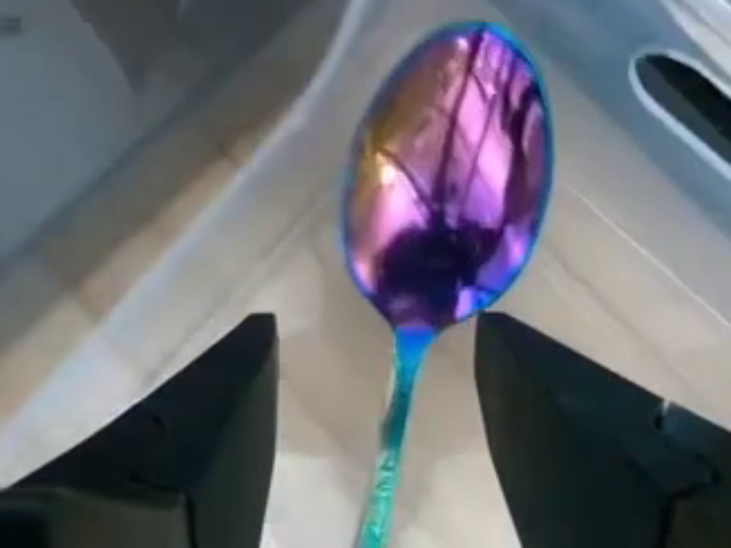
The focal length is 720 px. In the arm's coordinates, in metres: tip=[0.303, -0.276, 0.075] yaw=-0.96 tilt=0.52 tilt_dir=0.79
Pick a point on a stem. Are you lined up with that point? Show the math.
Stem: pixel (410, 345)
Where the gripper would land: (387, 332)
Offset right in the picture ≈ 0.005 m
Offset up in the picture ≈ -0.003 m
Picture right, in the arm's axes = (cos(yaw), sin(yaw)) = (cos(-0.96), sin(-0.96)) = (0.574, -0.819)
Picture up, in the arm's axes = (-sin(yaw), cos(yaw)) = (0.819, 0.574)
Move = offset right × picture right + offset up × picture up = 0.005 × (0.574, -0.819) + (-0.003) × (0.819, 0.574) = (0.000, -0.006) m
Target = tip + move = (0.303, -0.276) + (0.000, -0.006) = (0.303, -0.282) m
Distance to move = √(0.000² + (-0.006)²) = 0.006 m
Lined up (within 0.02 m)? 0.006 < 0.02, so yes
